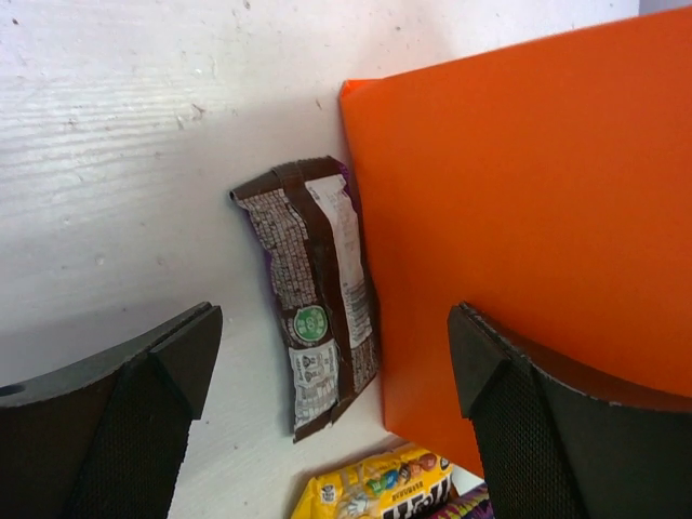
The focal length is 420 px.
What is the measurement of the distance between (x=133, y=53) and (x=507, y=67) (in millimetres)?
123

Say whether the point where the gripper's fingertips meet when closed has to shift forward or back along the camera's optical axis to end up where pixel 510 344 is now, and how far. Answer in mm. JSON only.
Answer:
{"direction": "back", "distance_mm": 50}

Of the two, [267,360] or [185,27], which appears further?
[267,360]

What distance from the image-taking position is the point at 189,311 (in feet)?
0.447

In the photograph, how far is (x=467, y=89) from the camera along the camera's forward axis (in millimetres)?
140

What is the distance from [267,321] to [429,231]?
0.083 metres

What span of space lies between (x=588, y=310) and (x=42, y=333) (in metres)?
0.169

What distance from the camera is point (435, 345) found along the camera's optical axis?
0.188 m

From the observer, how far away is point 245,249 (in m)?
0.180

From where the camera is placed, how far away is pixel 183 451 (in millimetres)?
120

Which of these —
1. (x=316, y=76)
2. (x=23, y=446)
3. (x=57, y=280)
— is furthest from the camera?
(x=316, y=76)

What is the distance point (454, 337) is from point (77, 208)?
133 mm

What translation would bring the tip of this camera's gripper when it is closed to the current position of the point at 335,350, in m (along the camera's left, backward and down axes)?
(0.000, -0.048, 0.016)

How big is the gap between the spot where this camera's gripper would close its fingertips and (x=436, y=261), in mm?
54

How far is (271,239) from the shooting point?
0.567 ft

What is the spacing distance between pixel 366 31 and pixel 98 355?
7.50 inches

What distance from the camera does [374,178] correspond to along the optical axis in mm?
191

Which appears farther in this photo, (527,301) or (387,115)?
(387,115)

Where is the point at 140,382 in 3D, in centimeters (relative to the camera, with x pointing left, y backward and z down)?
(5.0, -9.8, 2.8)

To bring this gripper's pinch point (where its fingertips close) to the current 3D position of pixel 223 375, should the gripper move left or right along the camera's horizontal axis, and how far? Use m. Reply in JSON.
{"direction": "left", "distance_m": 0.047}

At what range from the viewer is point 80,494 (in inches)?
3.09

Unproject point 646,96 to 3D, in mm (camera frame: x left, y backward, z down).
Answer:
(-72, -102, -41)

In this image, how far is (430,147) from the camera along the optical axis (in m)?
0.158

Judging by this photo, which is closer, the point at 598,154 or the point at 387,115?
the point at 598,154

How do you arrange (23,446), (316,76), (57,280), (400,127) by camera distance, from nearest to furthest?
(23,446), (57,280), (400,127), (316,76)

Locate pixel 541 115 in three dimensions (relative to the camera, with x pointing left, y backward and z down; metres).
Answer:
(-0.055, -0.122, -0.043)

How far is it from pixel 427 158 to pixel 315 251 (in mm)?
60
